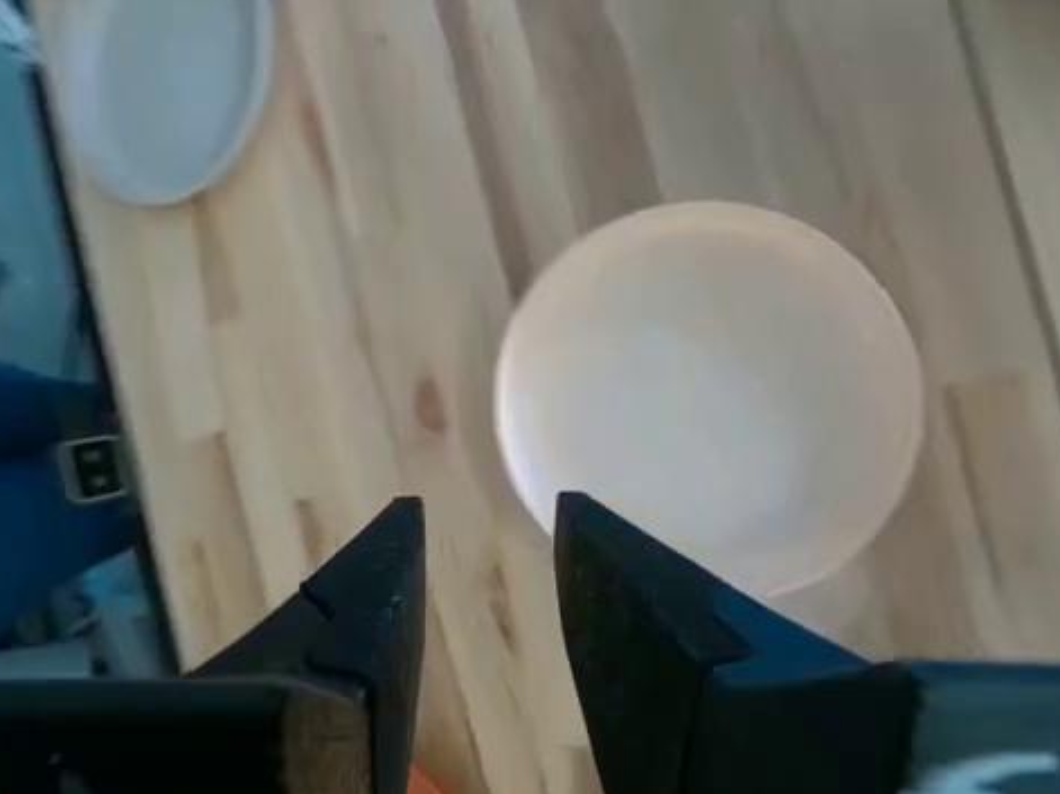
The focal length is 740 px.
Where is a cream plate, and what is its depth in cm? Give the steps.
Pixel: (712, 401)
Opposite edges: (510, 323), (916, 450)
Apparent span = sqrt((916 - 510)^2 + (450 - 323)^2) = 425 px
Actual span ≈ 18.6 cm
Distance from the camera = focal length * actual span / apparent span = 740 * 18.6 / 425 = 32.4 cm
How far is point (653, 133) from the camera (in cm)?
35.4
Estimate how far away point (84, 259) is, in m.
0.551
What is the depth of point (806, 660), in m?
0.061
